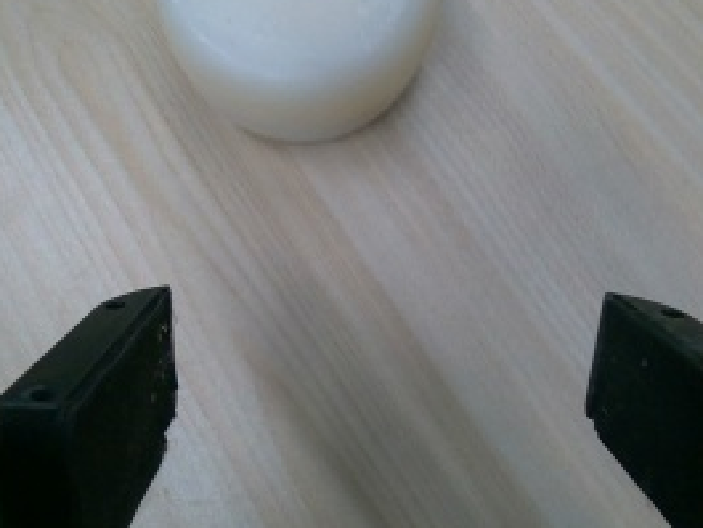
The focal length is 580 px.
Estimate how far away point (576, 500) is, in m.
0.145
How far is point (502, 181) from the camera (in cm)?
15.4
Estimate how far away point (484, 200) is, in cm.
15.4
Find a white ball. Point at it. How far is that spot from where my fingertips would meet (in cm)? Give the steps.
Where the fingertips would meet: at (370, 322), depth: about 11.2 cm
White ball: at (295, 33), depth: about 12.1 cm
Forward = object depth - fingertip depth = 12.1 - 11.2 = 0.9 cm
Right of the fingertips: about -1.5 cm
Down from the fingertips: about -6.0 cm
Distance = sqrt(forward^2 + right^2 + down^2) = sqrt(0.9^2 + (-1.5)^2 + (-6.0)^2) = 6.2 cm
